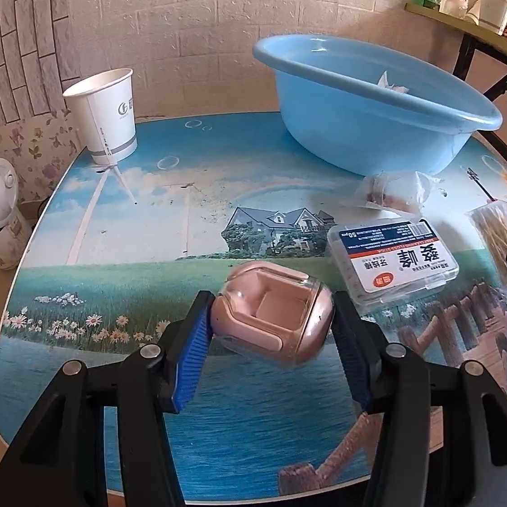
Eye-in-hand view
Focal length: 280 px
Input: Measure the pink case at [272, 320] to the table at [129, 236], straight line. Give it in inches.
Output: 5.3 inches
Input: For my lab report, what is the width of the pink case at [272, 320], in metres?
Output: 0.045 metres
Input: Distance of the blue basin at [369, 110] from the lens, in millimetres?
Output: 171 millimetres
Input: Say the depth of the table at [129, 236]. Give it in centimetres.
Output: 18.2 centimetres
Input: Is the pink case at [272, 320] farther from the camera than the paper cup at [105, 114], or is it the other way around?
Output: The paper cup
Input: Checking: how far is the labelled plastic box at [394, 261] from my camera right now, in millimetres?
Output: 148 millimetres
